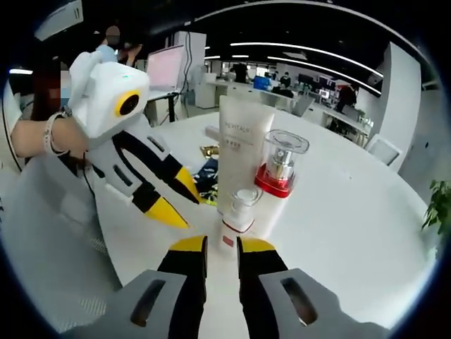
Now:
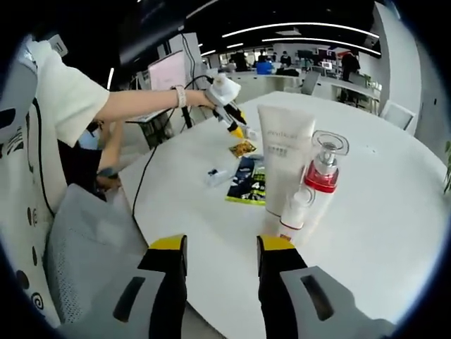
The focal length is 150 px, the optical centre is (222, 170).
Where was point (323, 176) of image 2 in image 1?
[275, 178]
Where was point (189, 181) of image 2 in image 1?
hidden
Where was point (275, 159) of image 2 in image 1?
[228, 153]
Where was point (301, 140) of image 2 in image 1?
[256, 135]
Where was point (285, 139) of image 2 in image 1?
[241, 133]
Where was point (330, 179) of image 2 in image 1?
[285, 182]
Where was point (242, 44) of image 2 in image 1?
[248, 56]
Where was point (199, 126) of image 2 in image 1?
[180, 122]
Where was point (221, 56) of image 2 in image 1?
[224, 63]
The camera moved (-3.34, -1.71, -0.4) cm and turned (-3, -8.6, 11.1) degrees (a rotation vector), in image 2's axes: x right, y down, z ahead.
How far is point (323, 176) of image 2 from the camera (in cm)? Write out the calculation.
Match in image 1: (275, 178)
Lens distortion: too large to triangulate
Depth by eye ≈ 12.3 cm
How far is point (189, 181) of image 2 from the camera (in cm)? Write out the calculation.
Match in image 1: hidden, so can't triangulate
Depth by eye ≈ 36.2 cm
